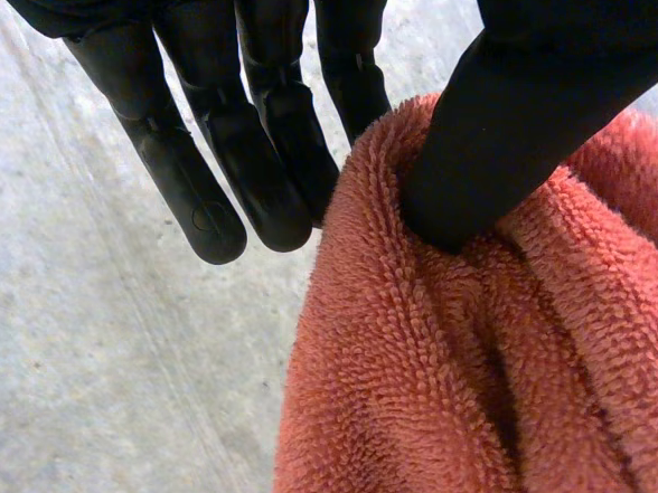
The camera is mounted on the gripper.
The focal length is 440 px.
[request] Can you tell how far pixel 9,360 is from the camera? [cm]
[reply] 51.1
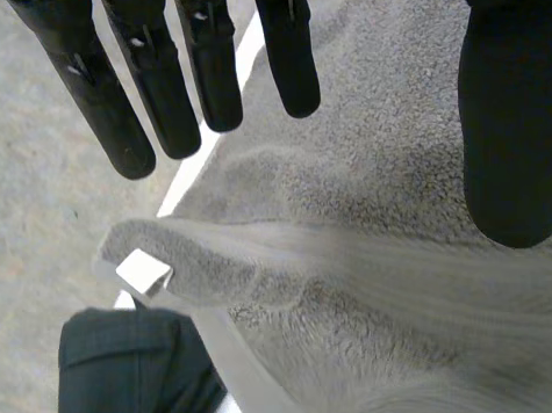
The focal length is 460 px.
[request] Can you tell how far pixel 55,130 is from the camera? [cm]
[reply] 62.0
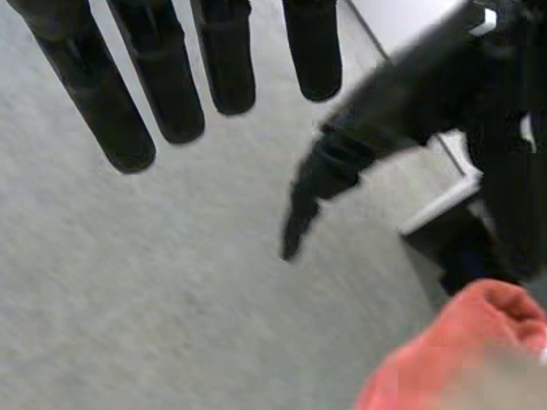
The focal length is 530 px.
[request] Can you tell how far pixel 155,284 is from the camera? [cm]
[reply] 87.1
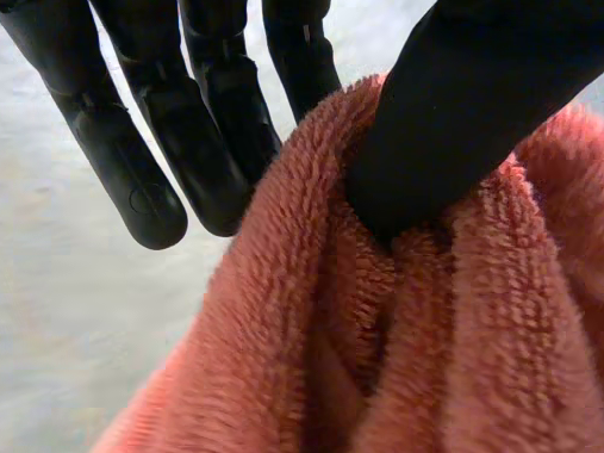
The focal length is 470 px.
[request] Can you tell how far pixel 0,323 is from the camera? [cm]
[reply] 54.0
